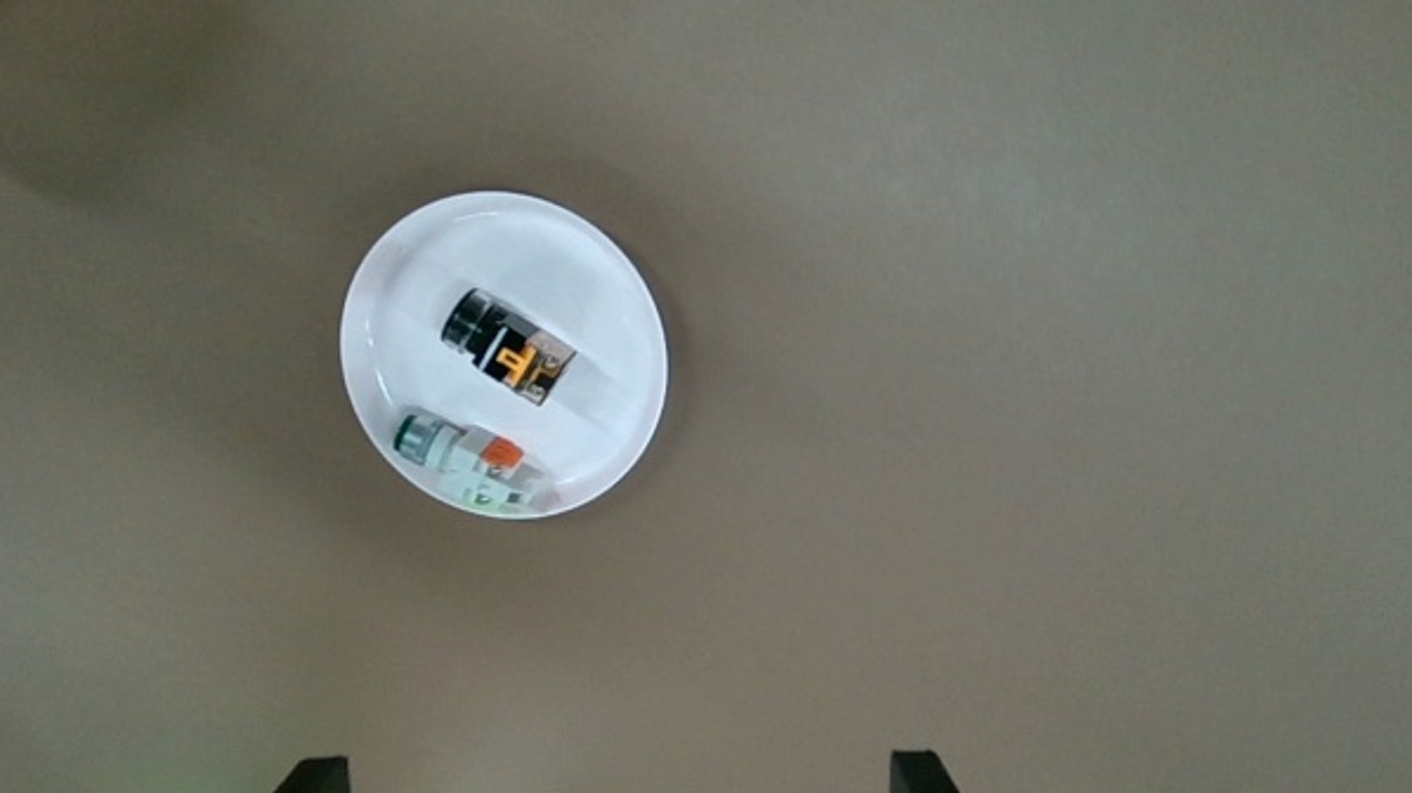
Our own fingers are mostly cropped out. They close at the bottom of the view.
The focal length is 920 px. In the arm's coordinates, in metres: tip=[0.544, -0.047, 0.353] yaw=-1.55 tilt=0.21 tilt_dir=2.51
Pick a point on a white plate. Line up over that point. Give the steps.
White plate: at (515, 246)
Going straight down, the gripper lands at: (738, 365)
Gap right in the picture ≈ -0.119 m
Gap up in the picture ≈ 0.065 m
Picture right, in the arm's axes = (cos(yaw), sin(yaw)) = (cos(-1.55), sin(-1.55)) = (0.021, -1.000)
Picture up, in the arm's axes = (-sin(yaw), cos(yaw)) = (1.000, 0.021)
Move = gap right · picture right + gap up · picture up = -0.119 · (0.021, -1.000) + 0.065 · (1.000, 0.021) = (0.063, 0.120) m
Goal = tip + move = (0.544, -0.047) + (0.063, 0.120) = (0.607, 0.073) m
Length of the move = √(0.063² + 0.120²) = 0.136 m
Already lined up (within 0.02 m)? 0.136 ≥ 0.02, so no
